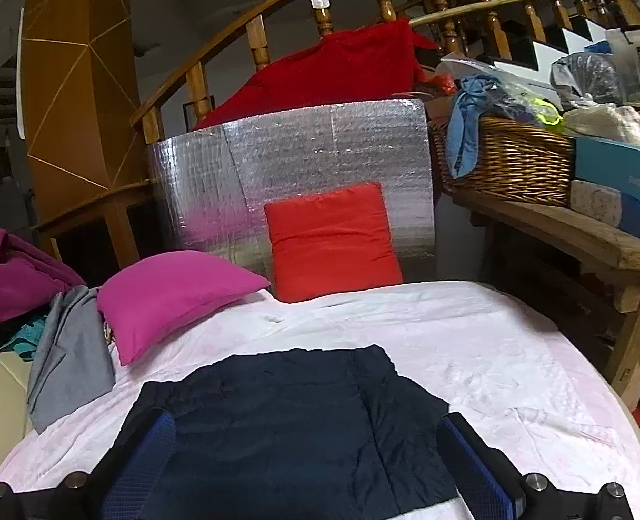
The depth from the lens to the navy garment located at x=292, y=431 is 38.8 cm.
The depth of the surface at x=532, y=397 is 42.2 cm.
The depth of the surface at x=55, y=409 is 50.2 cm.
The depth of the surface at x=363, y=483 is 30.6 cm.
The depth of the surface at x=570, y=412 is 36.8 cm.
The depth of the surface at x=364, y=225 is 105.7 cm.
